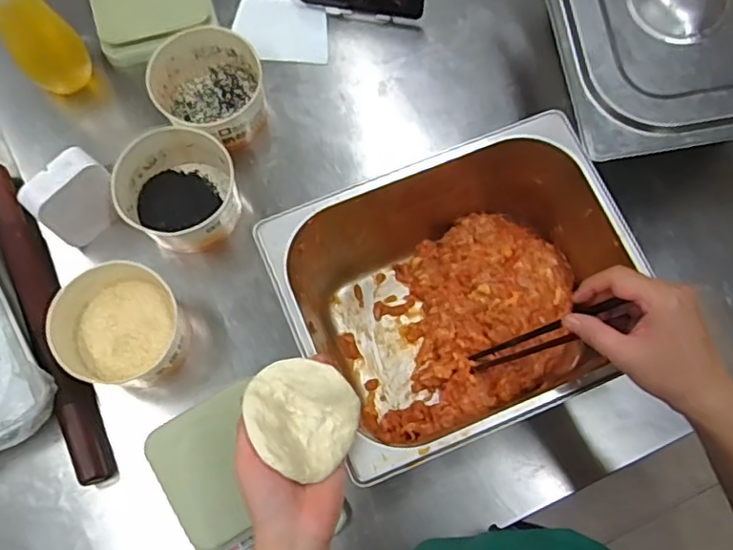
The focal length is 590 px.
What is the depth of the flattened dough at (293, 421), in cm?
46.7
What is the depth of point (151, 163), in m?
0.65
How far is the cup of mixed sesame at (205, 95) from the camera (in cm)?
71.1
